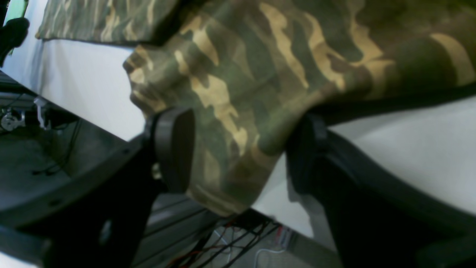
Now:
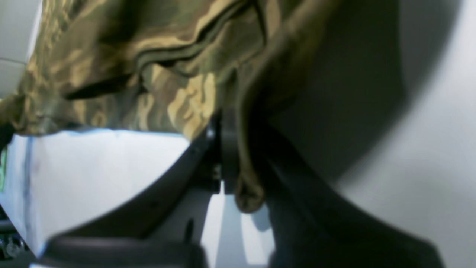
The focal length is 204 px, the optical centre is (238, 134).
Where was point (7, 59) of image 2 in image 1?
out of view
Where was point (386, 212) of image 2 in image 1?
out of view
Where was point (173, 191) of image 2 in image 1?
on the gripper
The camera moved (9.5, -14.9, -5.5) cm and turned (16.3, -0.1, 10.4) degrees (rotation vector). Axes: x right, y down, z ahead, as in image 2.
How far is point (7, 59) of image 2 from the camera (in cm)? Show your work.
Same point in image 1: out of view, so can't triangulate
Depth ≈ 53.1 cm
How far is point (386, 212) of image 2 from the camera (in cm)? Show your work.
Same point in image 1: out of view, so can't triangulate
Depth ≈ 9.7 cm
